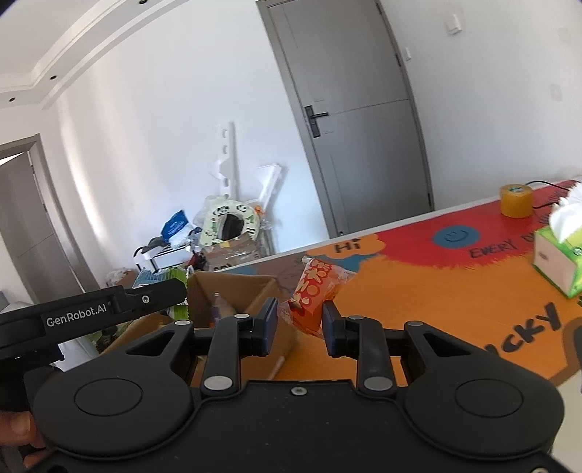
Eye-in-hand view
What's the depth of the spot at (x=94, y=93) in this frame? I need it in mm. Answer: 1686 millimeters.
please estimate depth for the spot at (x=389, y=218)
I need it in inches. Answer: 78.4 inches.
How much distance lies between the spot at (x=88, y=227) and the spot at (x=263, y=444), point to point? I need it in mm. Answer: 2963 millimeters.
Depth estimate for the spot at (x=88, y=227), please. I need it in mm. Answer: 2193 millimeters.
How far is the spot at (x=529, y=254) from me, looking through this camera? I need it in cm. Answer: 30.6 centimeters.
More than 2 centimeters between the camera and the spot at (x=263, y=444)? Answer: Yes.
